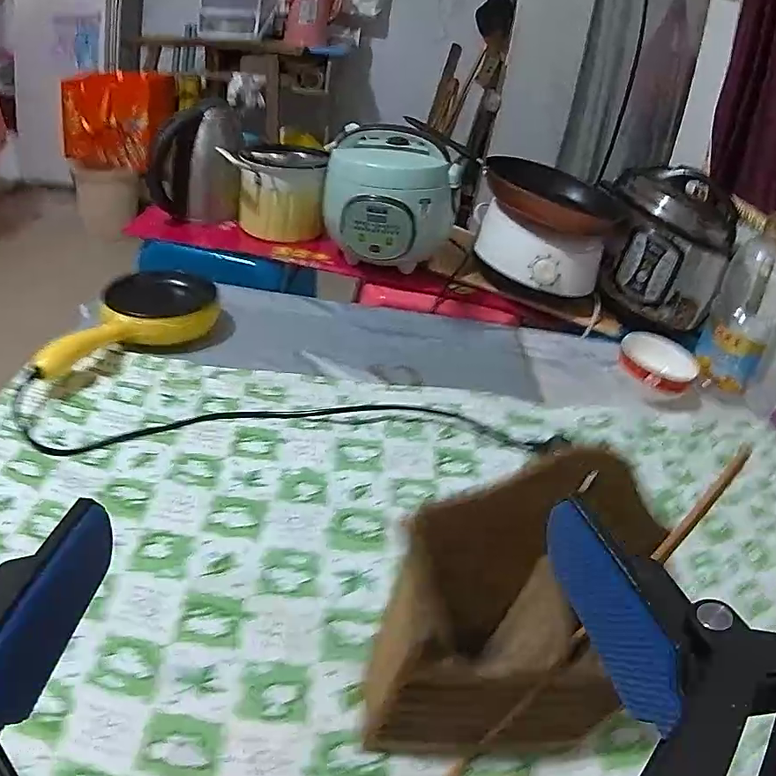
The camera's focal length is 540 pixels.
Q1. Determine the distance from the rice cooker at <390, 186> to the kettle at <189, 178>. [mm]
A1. 380 mm

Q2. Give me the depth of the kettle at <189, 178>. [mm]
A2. 923 mm

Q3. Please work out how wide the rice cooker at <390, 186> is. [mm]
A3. 207 mm

